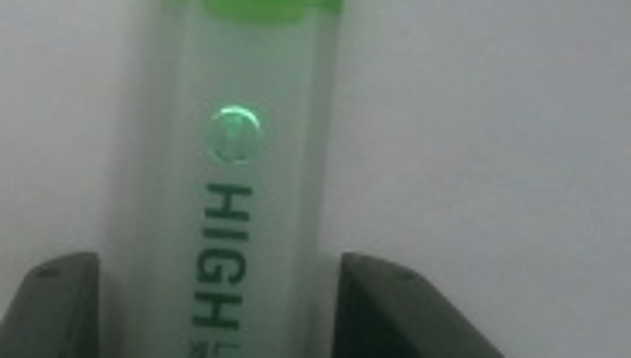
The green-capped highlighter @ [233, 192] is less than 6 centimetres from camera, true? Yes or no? No
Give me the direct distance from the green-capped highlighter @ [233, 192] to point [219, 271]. Roughly 1.0 centimetres
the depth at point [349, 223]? Roughly 12.1 centimetres
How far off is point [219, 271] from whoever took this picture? Roughly 8.9 centimetres
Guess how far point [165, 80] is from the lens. Roughly 9.1 centimetres
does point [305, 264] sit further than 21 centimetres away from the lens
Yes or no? No
